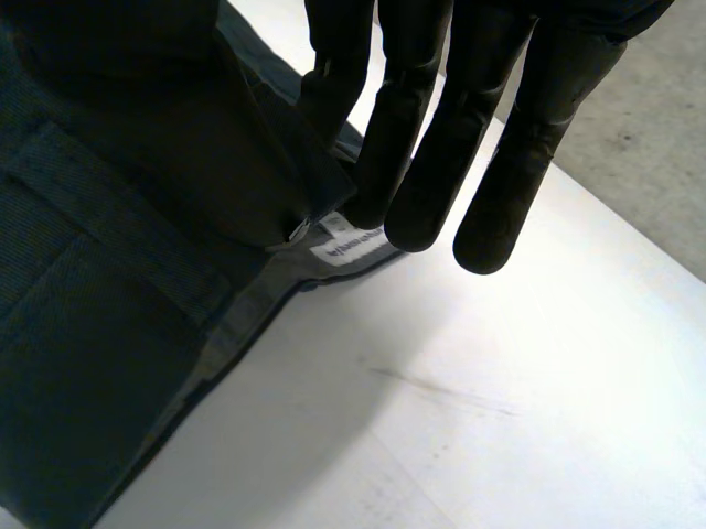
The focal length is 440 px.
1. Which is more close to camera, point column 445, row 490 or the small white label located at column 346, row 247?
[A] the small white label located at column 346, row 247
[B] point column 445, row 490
[B]
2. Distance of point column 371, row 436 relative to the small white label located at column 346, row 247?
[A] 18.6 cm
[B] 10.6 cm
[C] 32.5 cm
[B]
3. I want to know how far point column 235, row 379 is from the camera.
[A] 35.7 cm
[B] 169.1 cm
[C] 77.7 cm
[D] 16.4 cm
[D]
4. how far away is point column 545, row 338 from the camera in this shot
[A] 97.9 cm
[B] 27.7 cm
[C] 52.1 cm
[B]
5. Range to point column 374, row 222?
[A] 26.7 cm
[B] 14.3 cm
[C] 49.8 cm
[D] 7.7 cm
[B]
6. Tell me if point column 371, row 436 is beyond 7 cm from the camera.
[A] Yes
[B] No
[A]
